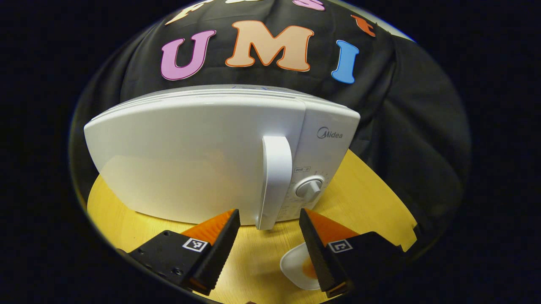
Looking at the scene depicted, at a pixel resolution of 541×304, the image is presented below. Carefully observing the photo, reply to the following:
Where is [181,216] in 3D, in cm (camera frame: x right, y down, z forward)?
(-15.7, 12.3, 17.6)

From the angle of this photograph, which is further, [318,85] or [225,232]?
[318,85]

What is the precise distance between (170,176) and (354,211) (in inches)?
15.35

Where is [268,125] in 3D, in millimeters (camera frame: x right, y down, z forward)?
(-2, -28, 110)

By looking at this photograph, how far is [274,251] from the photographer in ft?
0.593

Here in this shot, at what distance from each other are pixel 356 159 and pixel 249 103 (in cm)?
56.0

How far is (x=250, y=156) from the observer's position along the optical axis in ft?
0.412

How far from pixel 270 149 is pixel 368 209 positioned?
14.48 inches

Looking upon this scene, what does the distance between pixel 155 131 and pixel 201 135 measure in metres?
0.050

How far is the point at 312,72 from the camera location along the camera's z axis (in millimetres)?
444

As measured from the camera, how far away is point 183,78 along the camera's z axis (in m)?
0.416

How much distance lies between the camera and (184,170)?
0.404ft

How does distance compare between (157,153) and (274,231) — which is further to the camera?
(274,231)

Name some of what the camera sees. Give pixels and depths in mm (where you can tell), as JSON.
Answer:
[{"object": "round knob", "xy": [309, 188], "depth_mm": 168}, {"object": "fried egg", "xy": [298, 266]}, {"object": "white microwave", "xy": [194, 156], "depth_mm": 115}, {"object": "yellow table", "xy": [372, 190], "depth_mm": 342}]

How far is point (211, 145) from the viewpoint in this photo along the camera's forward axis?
11.2 cm

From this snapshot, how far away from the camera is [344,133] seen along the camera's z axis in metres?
0.127

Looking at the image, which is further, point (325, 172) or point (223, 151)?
point (325, 172)

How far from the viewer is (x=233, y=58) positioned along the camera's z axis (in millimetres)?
384
